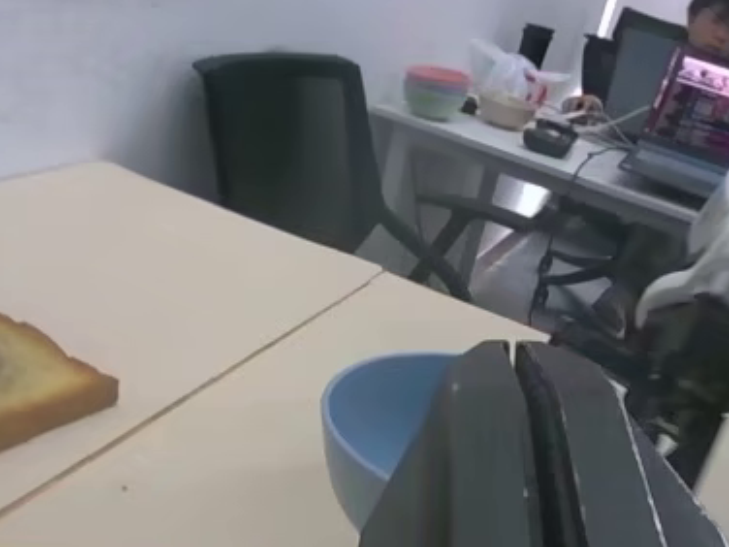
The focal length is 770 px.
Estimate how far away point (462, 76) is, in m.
1.395
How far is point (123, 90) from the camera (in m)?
0.862
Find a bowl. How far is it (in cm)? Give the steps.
Position in the image: (507, 113)
Edges: (480, 102), (531, 120)
Size in pixels = √((531 − 480)² + (120 − 102)²) = 54 px
Physical size ≈ 10.4 cm
Depth = focal length × physical size ÷ size in pixels = 770 × 10.4 ÷ 54 = 148.3 cm
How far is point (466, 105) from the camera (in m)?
1.507
